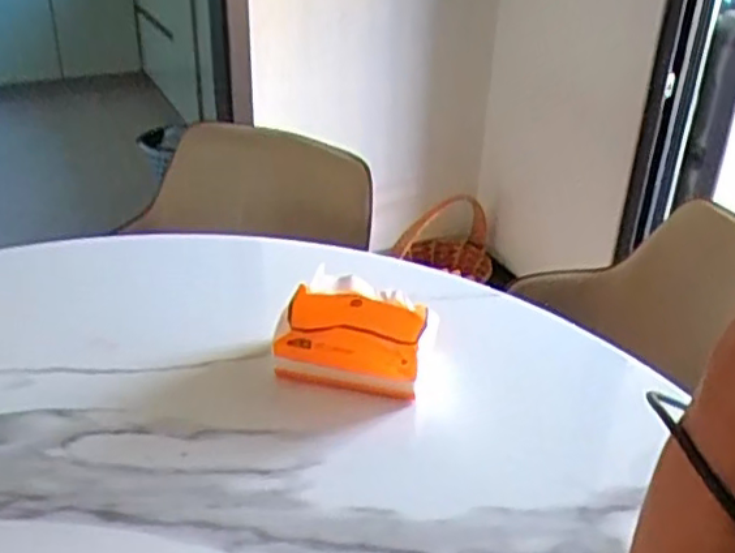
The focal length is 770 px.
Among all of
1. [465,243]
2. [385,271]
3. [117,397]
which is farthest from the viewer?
[465,243]

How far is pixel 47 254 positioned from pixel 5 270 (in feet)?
0.225

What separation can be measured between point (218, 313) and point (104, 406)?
51.7cm

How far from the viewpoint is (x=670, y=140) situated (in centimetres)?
182.9

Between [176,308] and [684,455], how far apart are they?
0.998 meters

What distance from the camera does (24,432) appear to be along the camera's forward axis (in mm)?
743

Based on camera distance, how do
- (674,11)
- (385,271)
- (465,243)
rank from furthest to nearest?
(465,243)
(674,11)
(385,271)

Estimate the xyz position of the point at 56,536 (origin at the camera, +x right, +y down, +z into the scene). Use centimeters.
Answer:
(-25.2, 21.1, 62.4)

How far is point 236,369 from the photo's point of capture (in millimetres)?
826

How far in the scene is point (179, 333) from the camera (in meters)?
1.315

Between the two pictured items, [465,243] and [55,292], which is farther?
[465,243]

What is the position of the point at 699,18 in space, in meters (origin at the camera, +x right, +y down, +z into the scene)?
(0.732, -0.568, 1.699)

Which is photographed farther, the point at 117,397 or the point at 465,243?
the point at 465,243

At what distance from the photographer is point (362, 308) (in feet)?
2.530

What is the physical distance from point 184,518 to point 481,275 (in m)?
1.763

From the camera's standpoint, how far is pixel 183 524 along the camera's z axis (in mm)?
641

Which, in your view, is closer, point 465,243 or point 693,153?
point 693,153

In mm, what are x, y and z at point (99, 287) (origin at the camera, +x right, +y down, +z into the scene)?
(-412, 17, 1184)

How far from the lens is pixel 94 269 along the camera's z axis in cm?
114.5

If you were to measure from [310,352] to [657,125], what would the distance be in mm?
1309

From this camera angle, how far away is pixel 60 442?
720 mm

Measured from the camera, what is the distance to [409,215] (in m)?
2.163

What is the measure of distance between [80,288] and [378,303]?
61.1 cm
